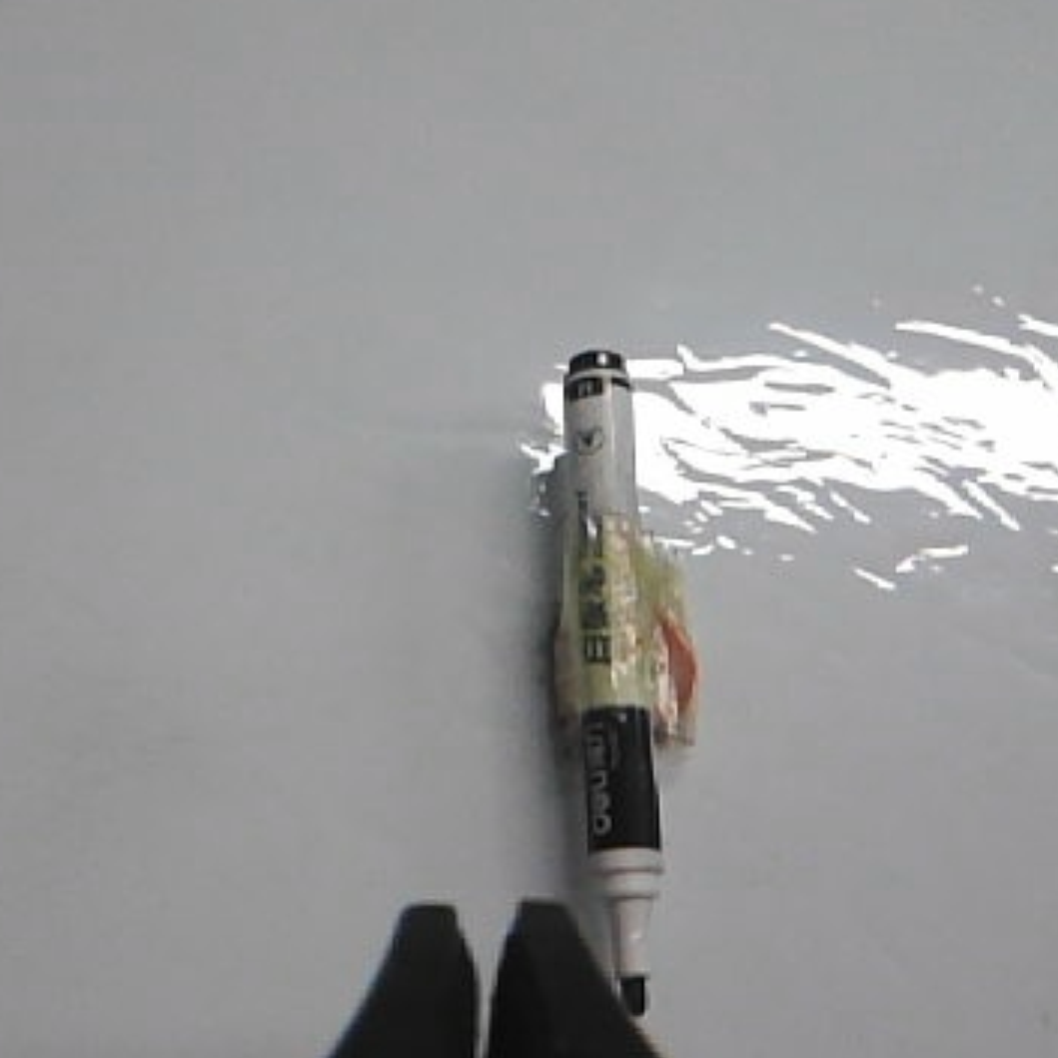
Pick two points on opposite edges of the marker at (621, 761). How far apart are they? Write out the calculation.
Actual size ≈ 13.5 cm
Endpoints: (580, 355), (646, 1005)
Size in pixels = √((646 − 580)² + (1005 − 355)²) = 653 px
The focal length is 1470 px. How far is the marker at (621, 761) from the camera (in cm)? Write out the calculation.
Distance from the camera = focal length × actual size ÷ size in pixels = 1470 × 13.5 ÷ 653 = 30.4 cm
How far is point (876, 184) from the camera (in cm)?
37.1
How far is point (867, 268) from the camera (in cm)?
36.2
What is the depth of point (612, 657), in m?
0.295
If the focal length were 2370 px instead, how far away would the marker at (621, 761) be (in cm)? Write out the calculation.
Distance from the camera = focal length × actual size ÷ size in pixels = 2370 × 13.5 ÷ 653 = 49.0 cm
